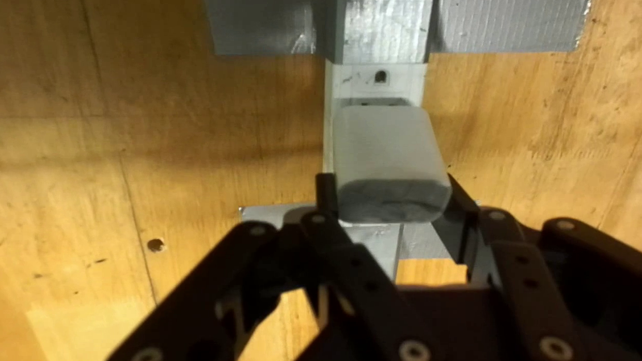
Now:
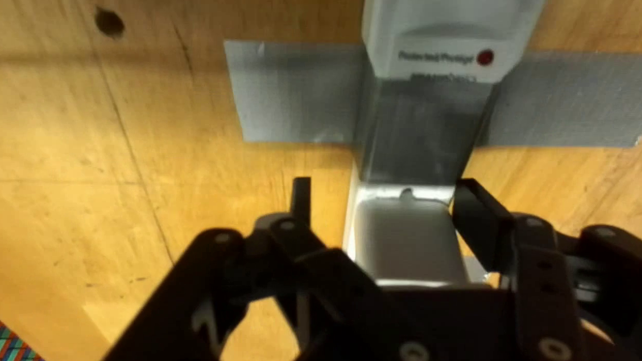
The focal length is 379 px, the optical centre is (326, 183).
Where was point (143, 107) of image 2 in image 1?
[114, 16]
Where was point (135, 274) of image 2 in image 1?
[94, 253]
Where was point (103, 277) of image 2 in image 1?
[55, 261]
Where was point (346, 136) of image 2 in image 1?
[316, 45]
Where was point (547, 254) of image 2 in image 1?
on the gripper
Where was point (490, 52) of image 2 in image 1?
out of view
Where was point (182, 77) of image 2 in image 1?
out of view
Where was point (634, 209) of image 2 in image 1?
[594, 126]
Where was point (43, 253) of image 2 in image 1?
out of view
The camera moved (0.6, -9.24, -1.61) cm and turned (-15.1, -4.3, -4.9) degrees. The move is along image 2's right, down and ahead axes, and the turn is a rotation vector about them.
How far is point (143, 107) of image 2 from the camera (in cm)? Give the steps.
Match in image 1: (114, 16)
Lens distortion: small
Without the rotation = (114, 16) rotated by (15.1, 4.3, 4.9) degrees = (138, -132)
Parallax in y = -132 - 107 = -239 px
Pixels from centre = -132 - 183 = -315 px
Depth = (focal length * move down - pixels from centre * move ahead) / parallax = (379 * (-9.24) - (-315) * (-1.61)) / (-239) = (-3501.96 - 507.15) / (-239) = -4009.11 / (-239) = 16.8 cm
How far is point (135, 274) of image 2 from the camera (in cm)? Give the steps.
Match in image 1: (94, 253)
Lens distortion: small
Without the rotation = (94, 253) rotated by (15.1, 4.3, 4.9) degrees = (132, 134)
Parallax in y = 134 - 274 = -140 px
Pixels from centre = 134 - 183 = -49 px
Depth = (focal length * move down - pixels from centre * move ahead) / parallax = (379 * (-9.24) - (-49) * (-1.61)) / (-140) = (-3501.96 - 78.89) / (-140) = -3580.85 / (-140) = 25.6 cm
